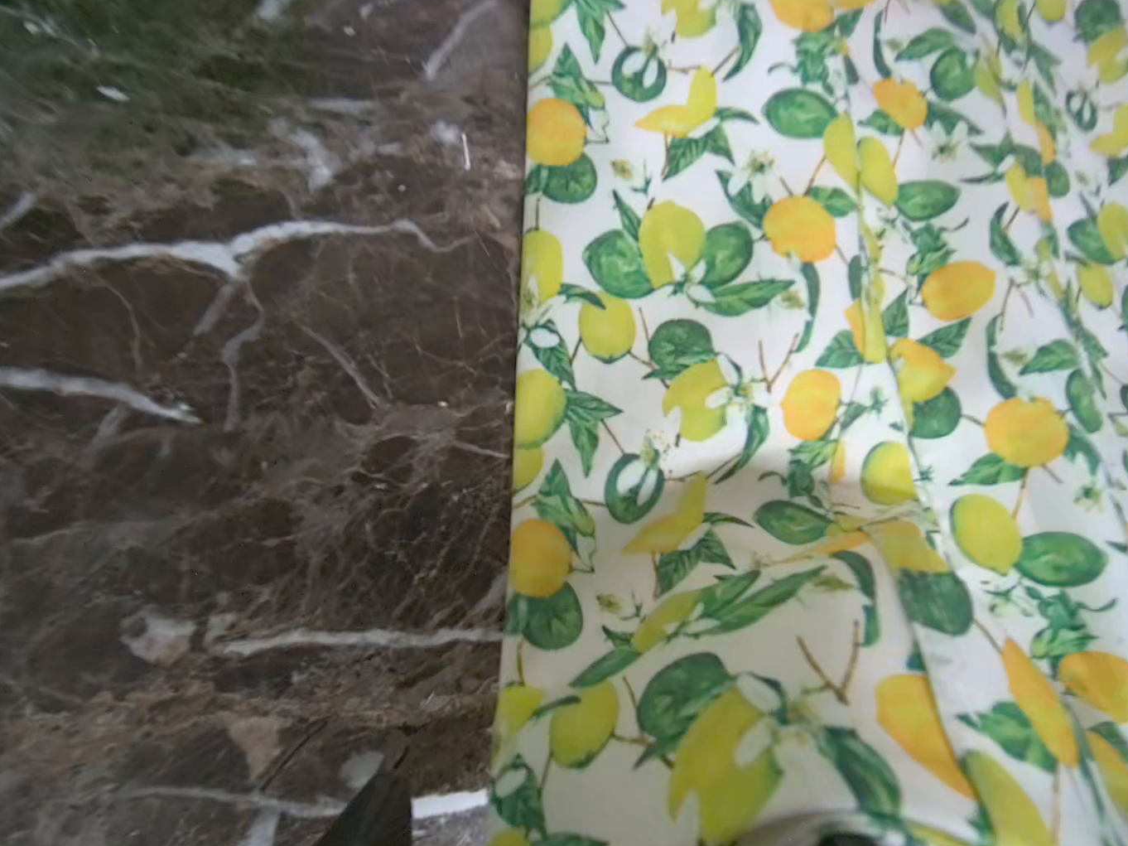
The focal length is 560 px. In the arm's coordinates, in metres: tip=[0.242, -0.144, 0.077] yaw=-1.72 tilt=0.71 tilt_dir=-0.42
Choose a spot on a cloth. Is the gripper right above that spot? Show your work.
Cloth: pixel (863, 363)
Where the gripper would land: (535, 727)
Gap right in the image ≈ 0.102 m
Gap up in the image ≈ 0.105 m
Image right, in the arm's axes = (cos(yaw), sin(yaw)) = (cos(-1.72), sin(-1.72)) = (-0.149, -0.989)
Image up, in the arm's axes = (-sin(yaw), cos(yaw)) = (0.989, -0.149)
Move = gap right × image right + gap up × image up = 0.102 × (-0.149, -0.989) + 0.105 × (0.989, -0.149) = (0.089, -0.117) m
Target = tip + move = (0.242, -0.144) + (0.089, -0.117) = (0.331, -0.261) m
Distance to move = √(0.089² + (-0.117)²) = 0.147 m
Lined up (within 0.02 m)? 0.147 ≥ 0.02, so no
